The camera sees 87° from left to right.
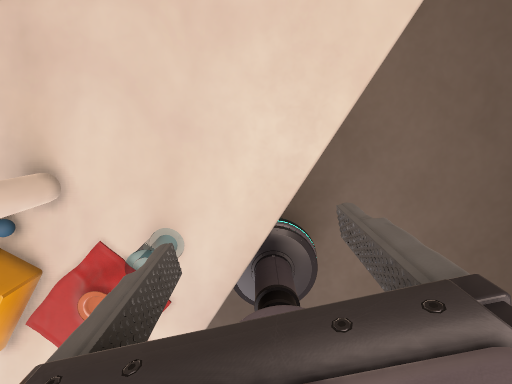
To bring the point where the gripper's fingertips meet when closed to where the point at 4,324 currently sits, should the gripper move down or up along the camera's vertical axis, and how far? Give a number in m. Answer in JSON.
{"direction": "down", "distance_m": 0.296}

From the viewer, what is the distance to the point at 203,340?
2.67 inches

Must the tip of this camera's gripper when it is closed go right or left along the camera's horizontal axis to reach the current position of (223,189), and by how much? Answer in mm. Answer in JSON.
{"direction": "left", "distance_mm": 80}

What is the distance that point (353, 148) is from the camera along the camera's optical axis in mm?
1376

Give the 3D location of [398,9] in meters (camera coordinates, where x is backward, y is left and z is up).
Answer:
(-0.582, -0.305, 0.391)

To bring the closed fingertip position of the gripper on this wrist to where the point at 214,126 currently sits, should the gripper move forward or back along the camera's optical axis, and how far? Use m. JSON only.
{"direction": "forward", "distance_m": 0.451}

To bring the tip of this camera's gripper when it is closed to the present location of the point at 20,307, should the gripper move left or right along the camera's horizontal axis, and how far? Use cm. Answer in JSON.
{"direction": "left", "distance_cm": 60.9}

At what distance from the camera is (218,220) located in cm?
68.3

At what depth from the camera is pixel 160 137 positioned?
0.640m

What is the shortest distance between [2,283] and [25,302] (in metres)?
0.126

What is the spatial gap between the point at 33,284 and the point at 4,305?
80 millimetres

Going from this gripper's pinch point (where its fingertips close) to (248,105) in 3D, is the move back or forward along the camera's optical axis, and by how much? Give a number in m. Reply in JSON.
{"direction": "forward", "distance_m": 0.441}

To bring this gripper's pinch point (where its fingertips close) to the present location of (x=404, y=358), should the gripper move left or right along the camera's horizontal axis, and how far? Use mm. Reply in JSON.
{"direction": "right", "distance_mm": 27}

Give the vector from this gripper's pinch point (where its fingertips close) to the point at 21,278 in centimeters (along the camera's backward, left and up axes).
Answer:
(-47.3, 56.7, -17.6)

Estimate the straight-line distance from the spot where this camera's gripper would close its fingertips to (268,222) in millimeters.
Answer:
504

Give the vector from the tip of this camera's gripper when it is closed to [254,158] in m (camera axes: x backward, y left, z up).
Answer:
(-0.467, 0.004, 0.112)

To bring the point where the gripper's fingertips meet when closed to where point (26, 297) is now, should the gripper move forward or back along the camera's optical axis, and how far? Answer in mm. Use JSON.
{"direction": "forward", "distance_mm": 519}

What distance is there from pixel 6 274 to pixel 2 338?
20.8cm

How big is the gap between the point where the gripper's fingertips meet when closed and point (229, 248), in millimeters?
533

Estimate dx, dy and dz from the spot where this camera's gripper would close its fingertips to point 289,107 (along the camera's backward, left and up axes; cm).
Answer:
(-44.2, -7.6, 22.7)
